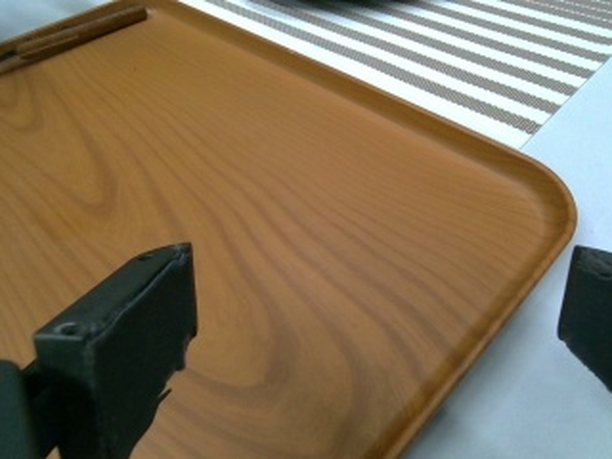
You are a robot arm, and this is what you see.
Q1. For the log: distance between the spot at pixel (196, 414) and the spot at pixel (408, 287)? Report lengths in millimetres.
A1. 85 millimeters

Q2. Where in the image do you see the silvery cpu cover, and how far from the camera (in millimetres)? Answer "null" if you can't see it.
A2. null

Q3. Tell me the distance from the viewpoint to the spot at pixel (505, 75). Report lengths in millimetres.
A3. 245 millimeters

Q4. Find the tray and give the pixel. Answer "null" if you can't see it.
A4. (247, 220)

